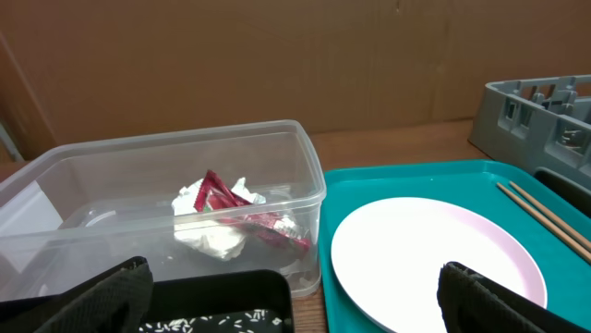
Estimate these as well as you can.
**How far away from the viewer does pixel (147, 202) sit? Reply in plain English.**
The depth is 42.2 cm.

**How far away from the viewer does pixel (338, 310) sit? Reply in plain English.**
The depth is 26.5 cm.

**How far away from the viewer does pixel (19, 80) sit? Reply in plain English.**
The depth is 54.4 cm.

